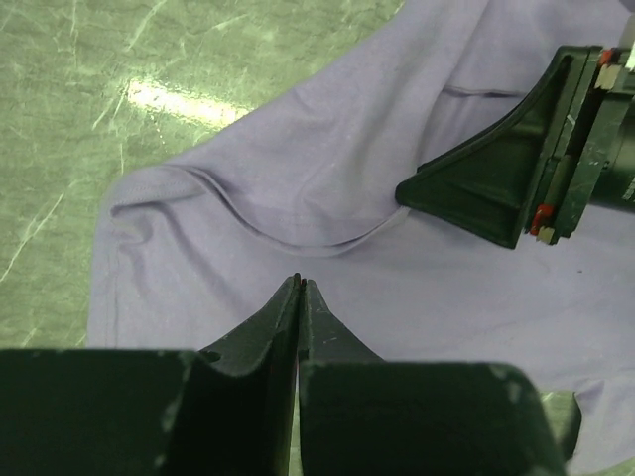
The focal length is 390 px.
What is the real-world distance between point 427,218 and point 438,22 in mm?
137

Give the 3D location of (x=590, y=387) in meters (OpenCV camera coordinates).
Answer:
(0.242, 0.130, 0.339)

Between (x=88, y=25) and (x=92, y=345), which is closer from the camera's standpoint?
(x=88, y=25)

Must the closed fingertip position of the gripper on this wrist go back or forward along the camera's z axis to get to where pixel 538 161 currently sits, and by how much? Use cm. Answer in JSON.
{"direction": "forward", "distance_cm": 4.5}

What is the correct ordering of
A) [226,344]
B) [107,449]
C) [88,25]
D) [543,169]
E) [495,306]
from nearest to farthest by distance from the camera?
1. [107,449]
2. [226,344]
3. [543,169]
4. [88,25]
5. [495,306]

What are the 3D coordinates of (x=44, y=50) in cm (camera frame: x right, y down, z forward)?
(-17.4, -12.2, 24.5)

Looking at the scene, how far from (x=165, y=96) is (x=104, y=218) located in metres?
0.093

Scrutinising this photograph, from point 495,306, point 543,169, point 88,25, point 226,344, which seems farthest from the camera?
point 495,306

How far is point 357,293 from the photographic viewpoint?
29.8cm

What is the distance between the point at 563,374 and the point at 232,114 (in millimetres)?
345

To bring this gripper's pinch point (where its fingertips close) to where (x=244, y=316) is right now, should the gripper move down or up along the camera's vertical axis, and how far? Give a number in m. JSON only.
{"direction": "down", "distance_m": 0.039}

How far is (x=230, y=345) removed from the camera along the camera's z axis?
82 mm

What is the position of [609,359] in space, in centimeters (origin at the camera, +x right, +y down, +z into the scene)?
(25.7, 10.4, 33.6)

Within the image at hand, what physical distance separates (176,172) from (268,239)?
0.078m

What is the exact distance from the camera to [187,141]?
0.265 m

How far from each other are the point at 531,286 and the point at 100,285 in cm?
33.1

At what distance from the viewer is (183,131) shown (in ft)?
0.864

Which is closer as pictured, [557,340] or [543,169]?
[543,169]

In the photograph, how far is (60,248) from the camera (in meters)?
0.266

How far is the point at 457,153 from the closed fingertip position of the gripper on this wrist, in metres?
0.133

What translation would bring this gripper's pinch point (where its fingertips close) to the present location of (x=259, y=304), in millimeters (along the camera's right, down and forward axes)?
(-36, 30, 141)

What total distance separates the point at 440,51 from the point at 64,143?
0.859ft

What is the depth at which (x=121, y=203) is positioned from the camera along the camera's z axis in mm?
266

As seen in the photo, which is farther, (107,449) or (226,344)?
(226,344)

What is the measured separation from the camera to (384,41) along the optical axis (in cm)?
26.3

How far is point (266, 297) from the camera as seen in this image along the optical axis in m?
0.290

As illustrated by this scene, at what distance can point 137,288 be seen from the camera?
0.908 feet
